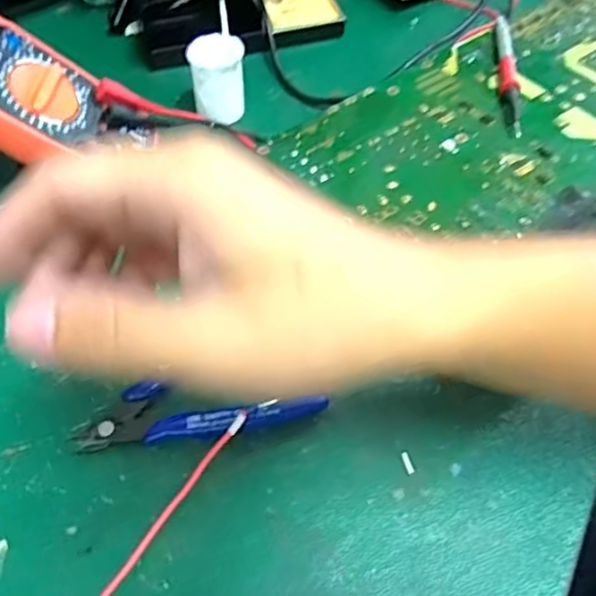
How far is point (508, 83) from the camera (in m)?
0.436
